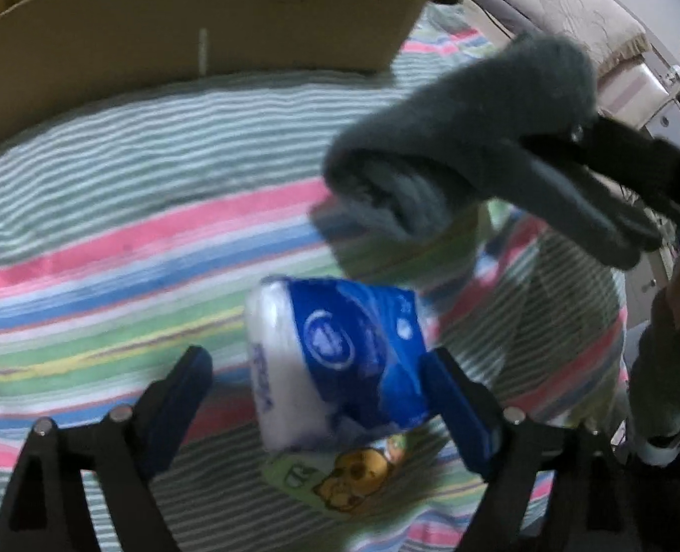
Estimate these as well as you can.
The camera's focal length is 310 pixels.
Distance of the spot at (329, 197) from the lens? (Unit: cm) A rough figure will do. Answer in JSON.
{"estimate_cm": 14}
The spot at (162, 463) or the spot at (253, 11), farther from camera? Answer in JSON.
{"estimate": "spot at (253, 11)"}
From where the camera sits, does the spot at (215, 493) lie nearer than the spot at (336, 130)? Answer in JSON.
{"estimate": true}
